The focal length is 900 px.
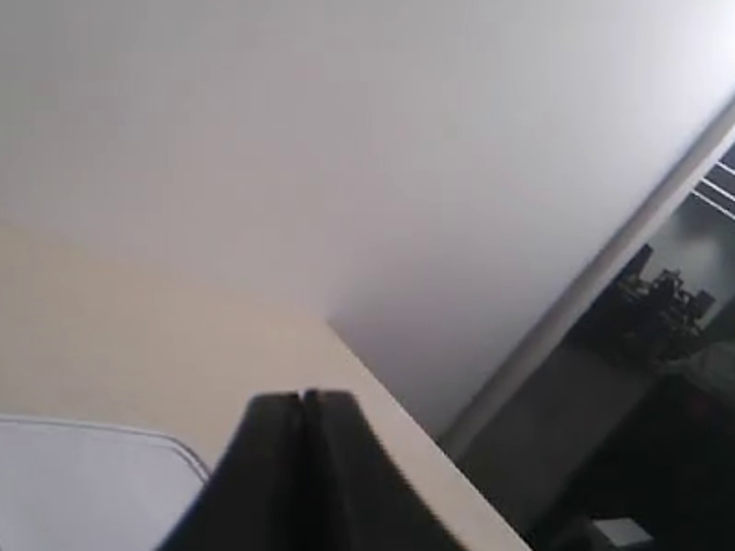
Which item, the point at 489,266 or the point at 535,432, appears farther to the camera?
the point at 535,432

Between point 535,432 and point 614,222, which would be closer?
point 614,222

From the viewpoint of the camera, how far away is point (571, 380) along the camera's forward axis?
332.8 cm

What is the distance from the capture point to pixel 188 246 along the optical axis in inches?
36.78

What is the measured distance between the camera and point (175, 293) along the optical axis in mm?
911

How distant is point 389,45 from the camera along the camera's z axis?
930 mm

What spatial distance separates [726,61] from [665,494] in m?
1.813

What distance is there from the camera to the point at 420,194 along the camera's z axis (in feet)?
3.726

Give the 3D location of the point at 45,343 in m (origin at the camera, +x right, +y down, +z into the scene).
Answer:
(-0.234, 0.050, 0.648)

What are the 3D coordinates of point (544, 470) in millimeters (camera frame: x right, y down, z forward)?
(584, 647, 3153)

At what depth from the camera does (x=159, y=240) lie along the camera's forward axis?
0.904 metres

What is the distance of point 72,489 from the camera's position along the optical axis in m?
0.421

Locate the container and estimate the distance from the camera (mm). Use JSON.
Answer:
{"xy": [54, 507], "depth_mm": 401}

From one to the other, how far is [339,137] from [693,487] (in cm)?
224.4

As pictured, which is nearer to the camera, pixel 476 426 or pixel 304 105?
pixel 304 105

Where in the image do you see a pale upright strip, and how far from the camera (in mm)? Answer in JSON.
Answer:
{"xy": [665, 203], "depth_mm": 1522}

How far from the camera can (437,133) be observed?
3.520 feet

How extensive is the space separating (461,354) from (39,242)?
83.2cm

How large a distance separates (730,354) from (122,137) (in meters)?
2.914
